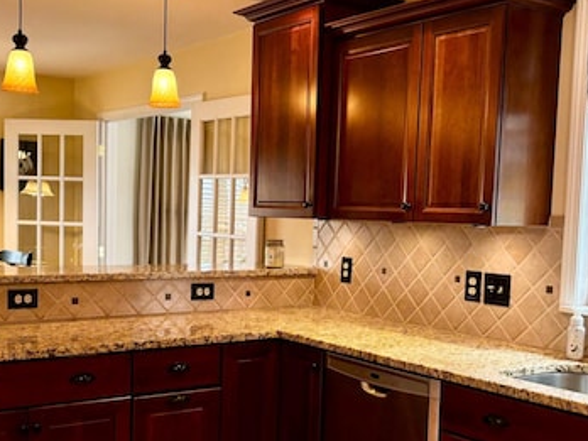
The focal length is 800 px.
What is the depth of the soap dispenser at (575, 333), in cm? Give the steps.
Opposite edges: (577, 312), (574, 360)
True span: about 17.2 cm
Span in pixels = sqrt((577 - 574)^2 + (360 - 312)^2) = 48 px
Distance = focal length * true span / span in pixels = 800 * 17.2 / 48 = 286.7 cm
